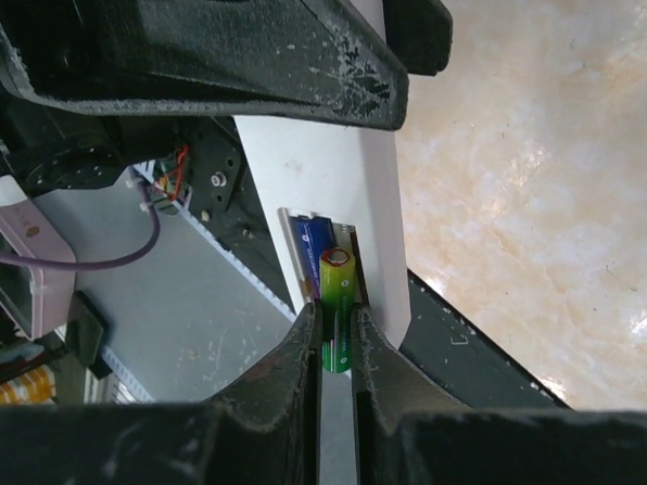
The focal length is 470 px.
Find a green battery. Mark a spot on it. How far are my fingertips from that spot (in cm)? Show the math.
Where the fingertips would meet: at (339, 309), depth ~ 14.9 cm
Green battery: at (337, 262), depth ~ 13.2 cm
Forward = object depth - fingertip depth = 13.2 - 14.9 = -1.7 cm
Right of the fingertips ~ 0.0 cm
Down from the fingertips ~ -1.5 cm
Straight-line distance = sqrt(forward**2 + right**2 + down**2) = sqrt((-1.7)**2 + 0.0**2 + (-1.5)**2) = 2.3 cm
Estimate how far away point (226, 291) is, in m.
0.48
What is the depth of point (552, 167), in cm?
26.6
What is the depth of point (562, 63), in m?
0.24
